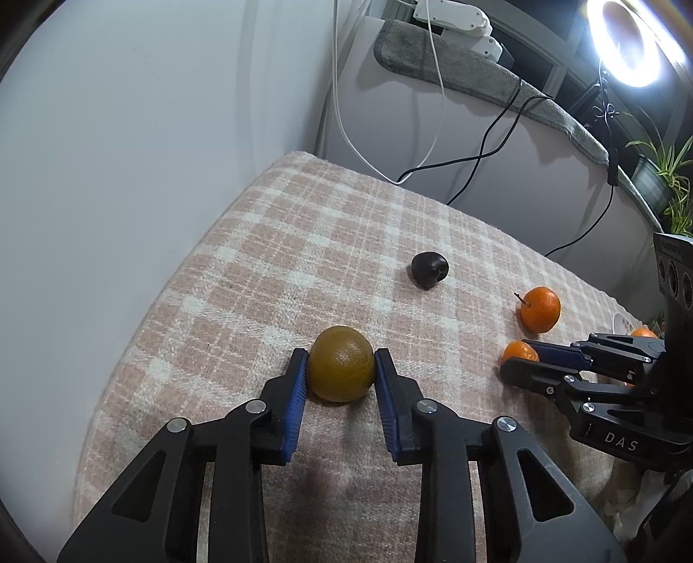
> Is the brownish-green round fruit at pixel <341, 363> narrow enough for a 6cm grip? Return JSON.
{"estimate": true}
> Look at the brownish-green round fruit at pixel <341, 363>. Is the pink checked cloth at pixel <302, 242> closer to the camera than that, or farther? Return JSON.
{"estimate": "farther"}
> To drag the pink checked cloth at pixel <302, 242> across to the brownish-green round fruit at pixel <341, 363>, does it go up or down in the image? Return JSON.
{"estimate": "down"}
